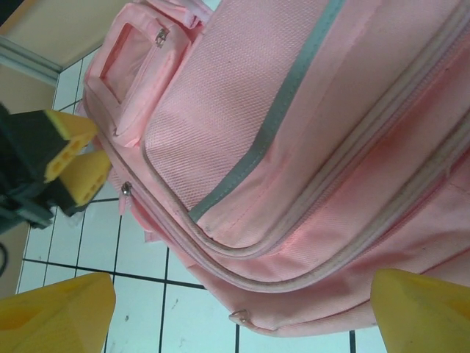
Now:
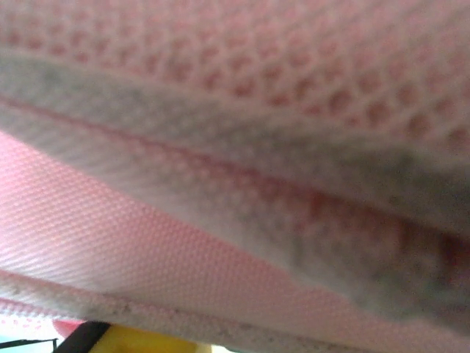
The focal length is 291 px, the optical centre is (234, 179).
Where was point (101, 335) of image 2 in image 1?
on the gripper
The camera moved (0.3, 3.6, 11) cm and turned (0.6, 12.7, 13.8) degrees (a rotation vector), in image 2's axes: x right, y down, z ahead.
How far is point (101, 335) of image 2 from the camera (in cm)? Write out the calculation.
Same point in image 1: it moves with the camera, so can't triangulate
Depth by eye ≈ 5.8 cm
